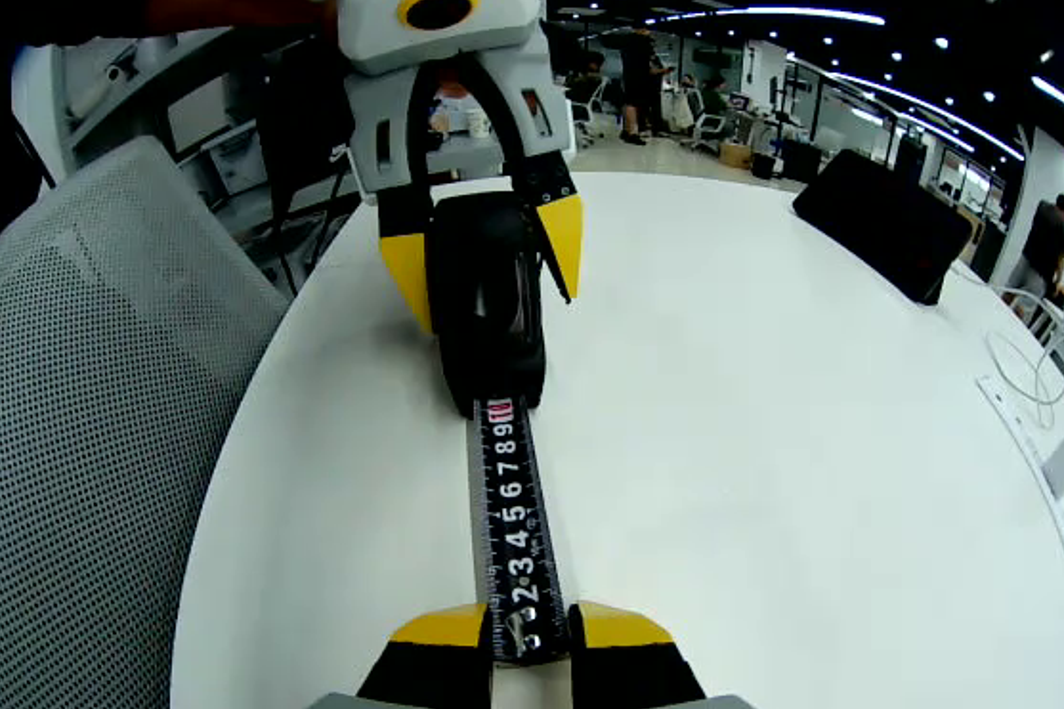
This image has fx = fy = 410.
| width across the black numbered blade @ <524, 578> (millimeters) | 21 |
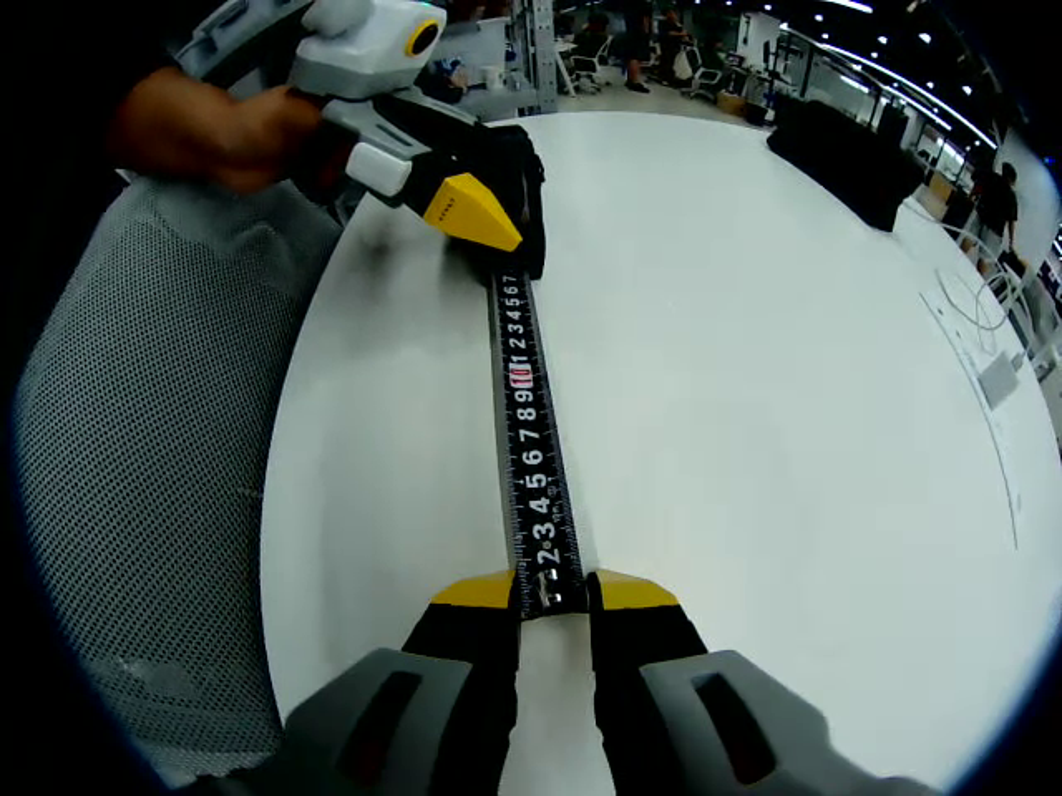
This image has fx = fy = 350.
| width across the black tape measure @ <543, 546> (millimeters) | 23 |
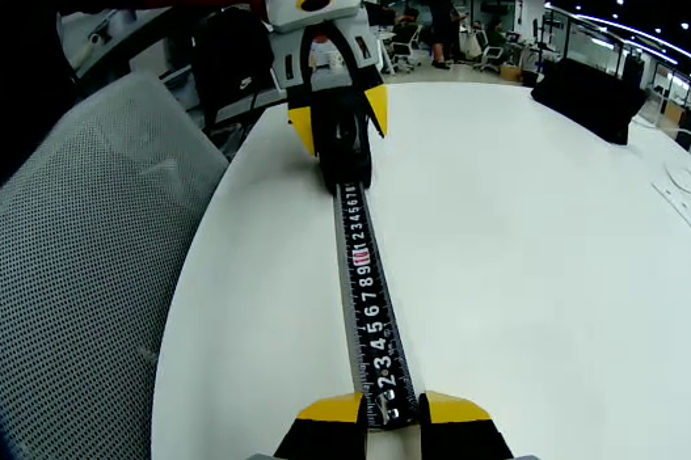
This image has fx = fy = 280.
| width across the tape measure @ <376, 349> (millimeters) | 25 |
